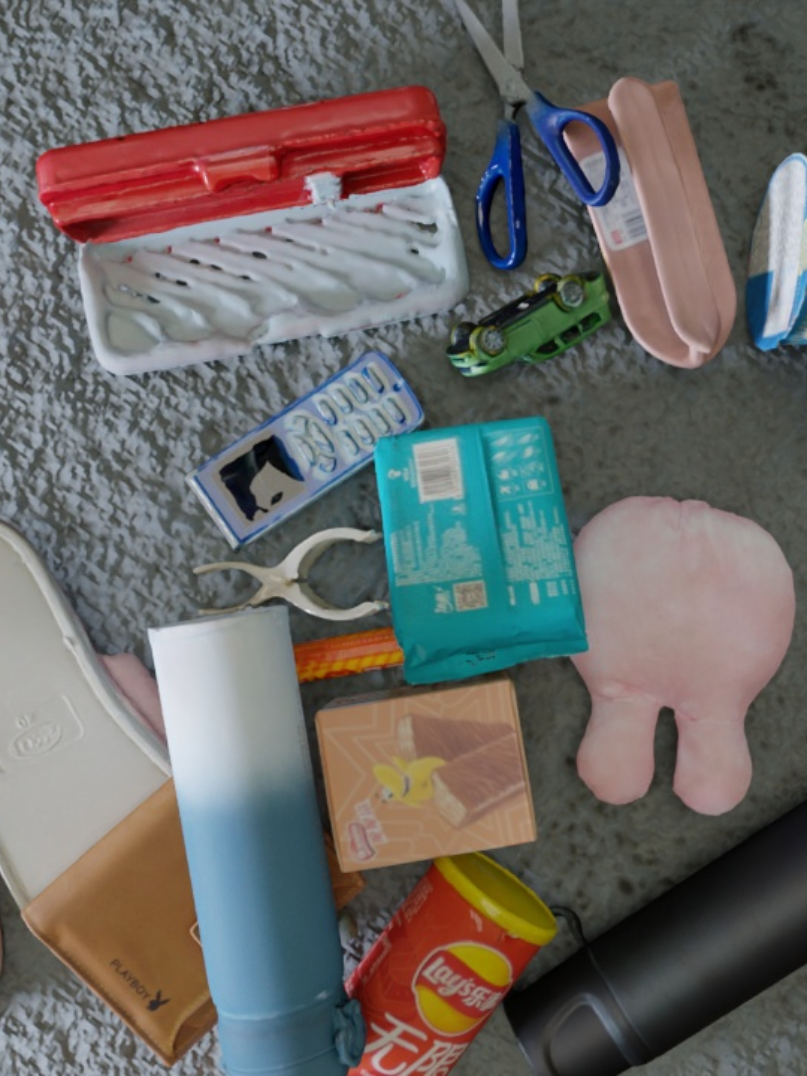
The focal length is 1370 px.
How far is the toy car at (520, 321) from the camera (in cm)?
71.3
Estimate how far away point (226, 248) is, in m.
0.641
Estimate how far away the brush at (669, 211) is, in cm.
70.2
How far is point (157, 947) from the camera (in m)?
0.652
